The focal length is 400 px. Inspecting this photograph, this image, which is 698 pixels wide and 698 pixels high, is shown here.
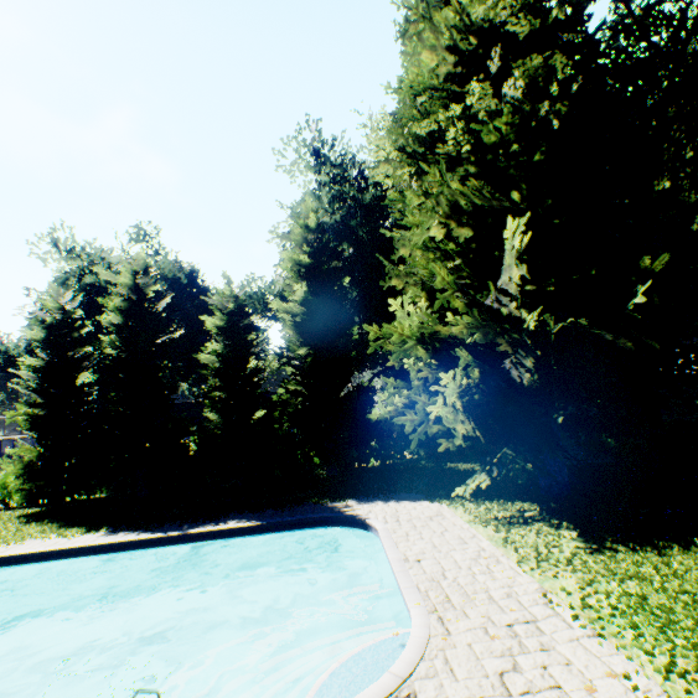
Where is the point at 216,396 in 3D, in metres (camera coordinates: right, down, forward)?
(-7.50, 2.68, 22.85)

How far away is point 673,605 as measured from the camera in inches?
249

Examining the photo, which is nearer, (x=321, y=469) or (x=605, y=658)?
(x=605, y=658)

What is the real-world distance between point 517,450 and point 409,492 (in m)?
6.35

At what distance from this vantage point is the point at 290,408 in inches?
927

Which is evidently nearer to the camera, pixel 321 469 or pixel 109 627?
pixel 109 627

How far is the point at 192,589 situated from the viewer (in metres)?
13.9

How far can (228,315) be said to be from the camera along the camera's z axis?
23.4 m

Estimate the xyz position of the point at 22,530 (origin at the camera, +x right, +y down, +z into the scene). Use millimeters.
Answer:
(-13829, 7697, 17329)

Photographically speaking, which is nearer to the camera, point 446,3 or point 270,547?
point 270,547

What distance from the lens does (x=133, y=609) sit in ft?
45.0

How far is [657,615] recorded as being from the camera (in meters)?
6.10

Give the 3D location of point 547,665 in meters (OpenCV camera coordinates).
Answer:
(2.76, 4.38, 5.35)

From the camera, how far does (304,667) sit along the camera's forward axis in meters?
7.22

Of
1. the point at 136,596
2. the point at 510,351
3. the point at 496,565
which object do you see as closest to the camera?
the point at 496,565

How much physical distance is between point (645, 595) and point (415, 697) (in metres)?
4.68

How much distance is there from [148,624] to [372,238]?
26566 millimetres

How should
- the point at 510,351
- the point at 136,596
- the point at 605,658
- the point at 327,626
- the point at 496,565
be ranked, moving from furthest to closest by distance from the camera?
the point at 136,596 > the point at 510,351 > the point at 327,626 > the point at 496,565 > the point at 605,658

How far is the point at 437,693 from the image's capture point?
508cm

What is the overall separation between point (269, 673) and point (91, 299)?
3625cm

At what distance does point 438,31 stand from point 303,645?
19.5 meters

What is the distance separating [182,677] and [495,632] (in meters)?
7.94

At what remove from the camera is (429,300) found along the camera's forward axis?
17.6m
